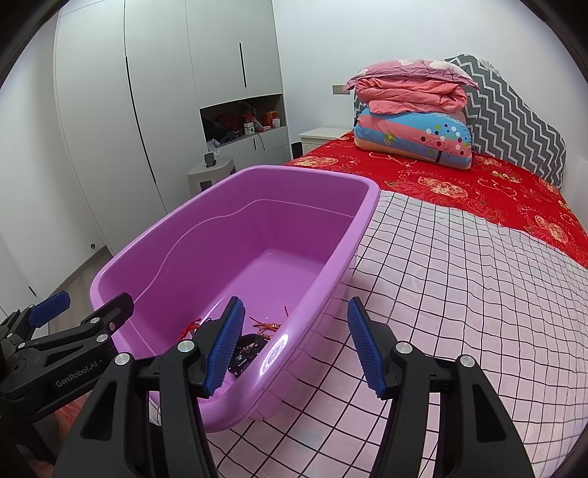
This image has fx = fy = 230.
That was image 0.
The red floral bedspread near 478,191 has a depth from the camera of 69 cm.
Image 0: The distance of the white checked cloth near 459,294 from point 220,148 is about 189 cm.
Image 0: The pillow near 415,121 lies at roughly 83 cm from the camera.
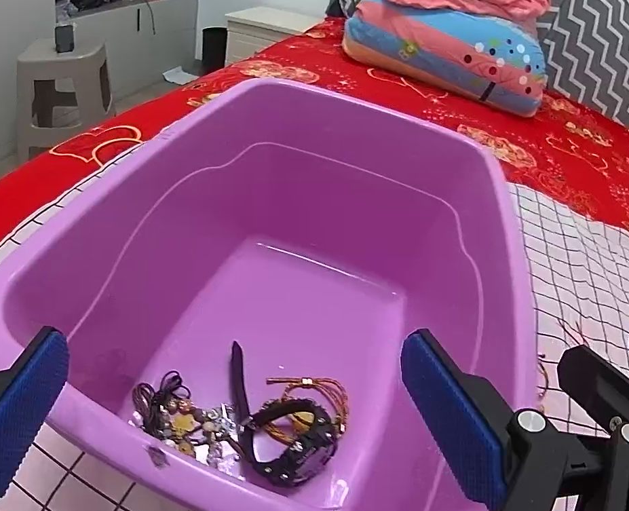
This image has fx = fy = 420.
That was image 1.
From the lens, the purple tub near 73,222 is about 19 cm away.
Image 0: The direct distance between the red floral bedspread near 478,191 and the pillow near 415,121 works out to 43 cm.
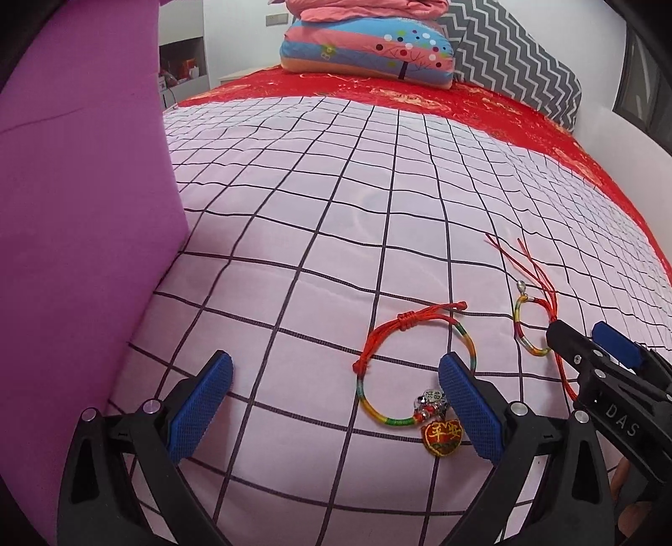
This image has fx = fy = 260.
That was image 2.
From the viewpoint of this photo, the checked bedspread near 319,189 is 21 cm away.
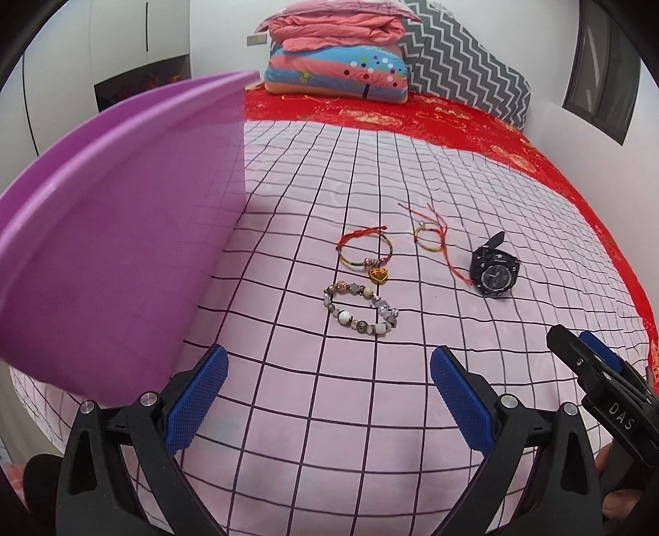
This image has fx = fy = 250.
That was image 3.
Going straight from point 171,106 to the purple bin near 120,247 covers 8 cm.
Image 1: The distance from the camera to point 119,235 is 23 cm.
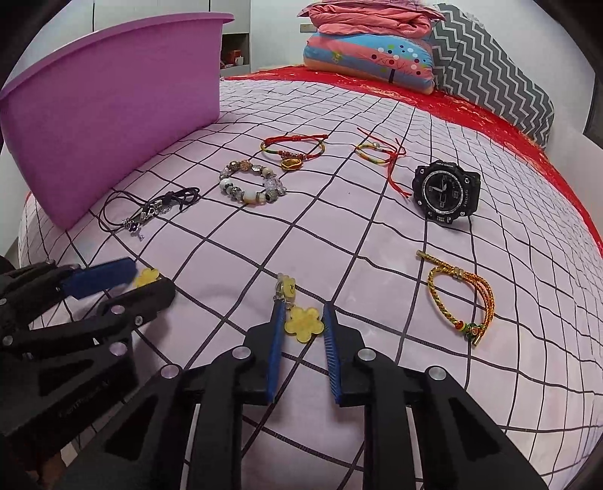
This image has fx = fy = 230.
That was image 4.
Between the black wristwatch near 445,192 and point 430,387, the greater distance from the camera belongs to the black wristwatch near 445,192.
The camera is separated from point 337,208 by 18 cm.
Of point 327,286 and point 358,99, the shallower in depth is point 327,286.
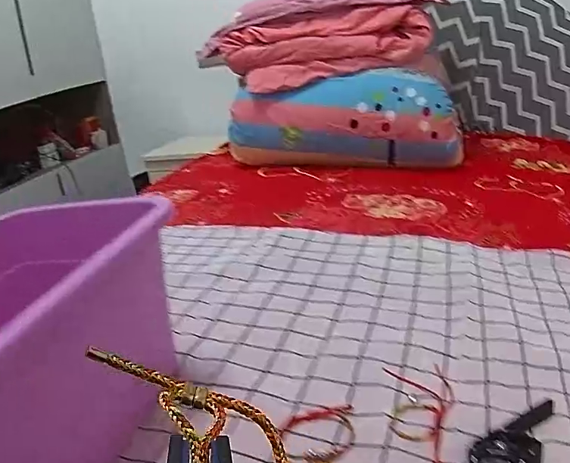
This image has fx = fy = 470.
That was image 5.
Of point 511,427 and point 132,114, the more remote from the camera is point 132,114.
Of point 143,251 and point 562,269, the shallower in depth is point 143,251.
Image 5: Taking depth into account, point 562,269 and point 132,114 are 231 cm apart.
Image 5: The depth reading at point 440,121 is 114 cm.
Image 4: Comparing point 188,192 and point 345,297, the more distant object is point 188,192.
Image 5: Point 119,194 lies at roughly 253 cm from the camera.
